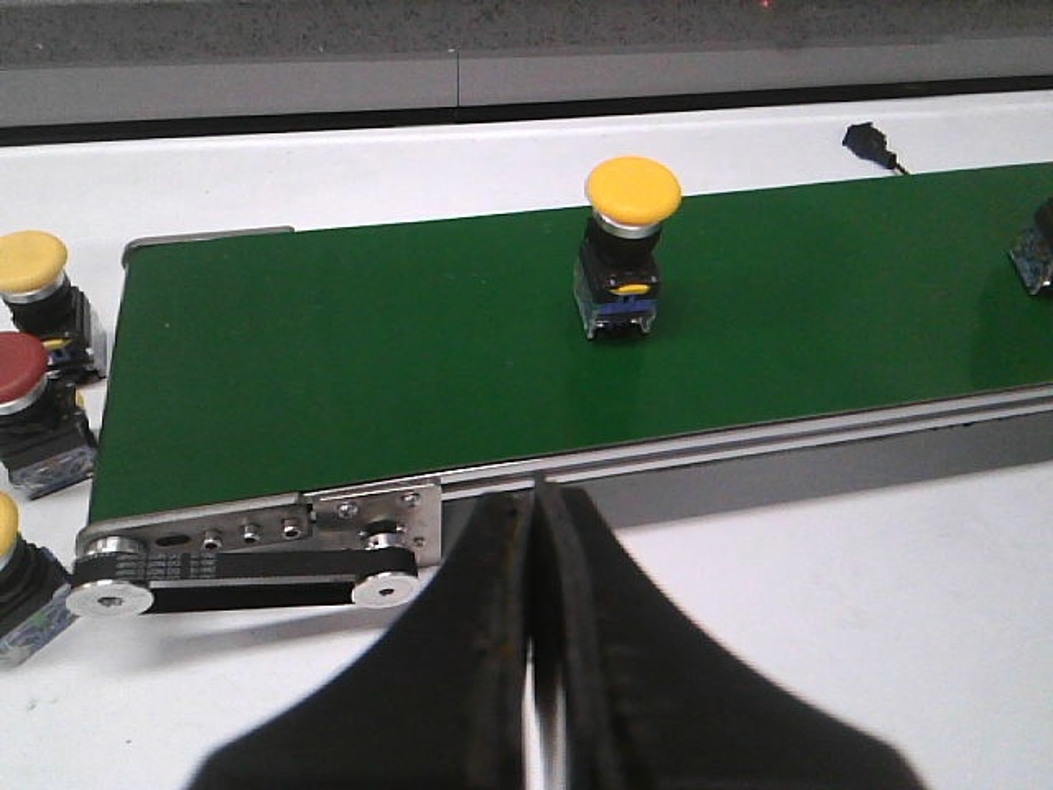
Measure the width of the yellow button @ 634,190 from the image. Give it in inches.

Around 1.4 inches, I'd say.

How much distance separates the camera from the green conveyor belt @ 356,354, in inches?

It's 13.9 inches away.

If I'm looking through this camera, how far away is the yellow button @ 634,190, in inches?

The depth is 12.2 inches.

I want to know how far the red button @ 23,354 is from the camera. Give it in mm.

About 336 millimeters.

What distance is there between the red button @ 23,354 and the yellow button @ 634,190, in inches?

My estimate is 10.2 inches.

